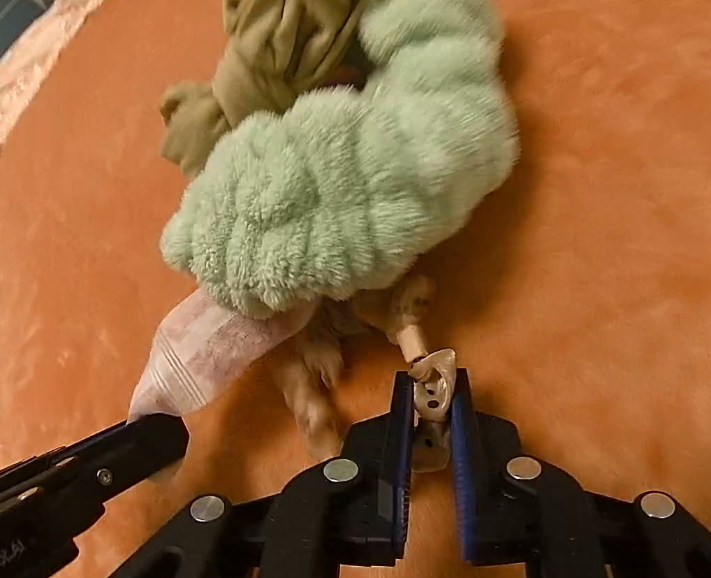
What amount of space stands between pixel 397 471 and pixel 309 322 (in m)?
0.075

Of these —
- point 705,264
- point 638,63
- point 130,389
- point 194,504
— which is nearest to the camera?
point 194,504

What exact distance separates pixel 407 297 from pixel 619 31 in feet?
0.511

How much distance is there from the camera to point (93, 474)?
0.359 ft

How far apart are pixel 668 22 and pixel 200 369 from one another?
0.804 feet

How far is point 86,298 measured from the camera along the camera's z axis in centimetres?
26.4

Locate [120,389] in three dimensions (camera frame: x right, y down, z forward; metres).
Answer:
(-0.133, 0.055, 0.211)

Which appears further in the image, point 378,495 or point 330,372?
point 330,372

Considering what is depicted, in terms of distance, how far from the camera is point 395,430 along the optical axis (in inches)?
3.73

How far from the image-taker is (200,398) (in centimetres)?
14.0

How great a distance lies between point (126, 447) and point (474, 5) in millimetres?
192

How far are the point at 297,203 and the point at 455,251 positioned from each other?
5.8 cm

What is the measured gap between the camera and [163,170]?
268 millimetres

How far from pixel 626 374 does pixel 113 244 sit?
0.985 ft

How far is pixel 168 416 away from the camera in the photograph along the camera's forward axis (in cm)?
13.8

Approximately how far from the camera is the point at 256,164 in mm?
119

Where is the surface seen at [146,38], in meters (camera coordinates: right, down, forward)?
(-0.291, -0.319, 0.452)

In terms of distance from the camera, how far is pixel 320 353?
150mm

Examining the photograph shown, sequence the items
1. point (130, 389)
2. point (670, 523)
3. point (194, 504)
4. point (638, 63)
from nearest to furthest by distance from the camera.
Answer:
1. point (670, 523)
2. point (194, 504)
3. point (638, 63)
4. point (130, 389)

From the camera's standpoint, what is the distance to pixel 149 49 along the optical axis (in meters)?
0.417

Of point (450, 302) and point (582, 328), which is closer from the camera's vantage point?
point (582, 328)

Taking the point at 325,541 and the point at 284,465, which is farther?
the point at 284,465

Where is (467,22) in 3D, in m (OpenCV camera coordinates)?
(0.034, -0.090, 0.123)
